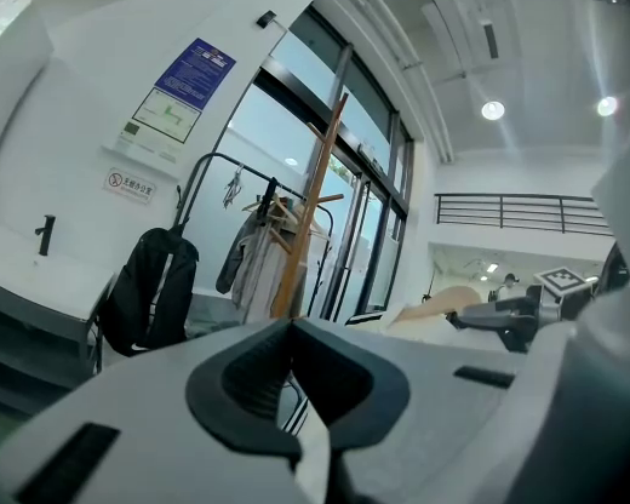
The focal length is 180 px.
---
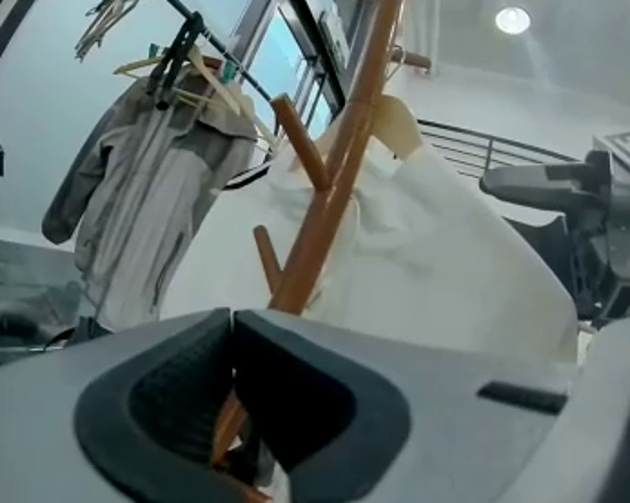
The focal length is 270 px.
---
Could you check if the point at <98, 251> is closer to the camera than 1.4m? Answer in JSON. {"estimate": true}
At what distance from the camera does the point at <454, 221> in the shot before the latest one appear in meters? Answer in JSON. {"estimate_m": 3.64}
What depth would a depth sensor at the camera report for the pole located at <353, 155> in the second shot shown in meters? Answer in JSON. {"estimate_m": 0.26}
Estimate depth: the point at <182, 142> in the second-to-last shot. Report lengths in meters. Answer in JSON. {"estimate_m": 0.66}
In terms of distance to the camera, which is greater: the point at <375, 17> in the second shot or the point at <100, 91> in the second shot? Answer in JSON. {"estimate": "point at <100, 91> in the second shot"}
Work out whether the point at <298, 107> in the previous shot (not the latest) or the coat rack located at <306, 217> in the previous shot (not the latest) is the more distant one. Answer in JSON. {"estimate": "point at <298, 107> in the previous shot (not the latest)"}
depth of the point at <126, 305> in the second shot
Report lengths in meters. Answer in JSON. {"estimate_m": 0.66}
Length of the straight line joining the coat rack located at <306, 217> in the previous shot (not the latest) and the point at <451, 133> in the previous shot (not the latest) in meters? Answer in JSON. {"estimate_m": 4.89}
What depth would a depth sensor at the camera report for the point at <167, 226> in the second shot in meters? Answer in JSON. {"estimate_m": 0.68}
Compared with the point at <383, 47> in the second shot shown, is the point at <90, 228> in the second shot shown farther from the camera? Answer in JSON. {"estimate": true}
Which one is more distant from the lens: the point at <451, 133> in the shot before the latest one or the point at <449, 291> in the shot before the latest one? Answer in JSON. {"estimate": "point at <451, 133> in the shot before the latest one"}
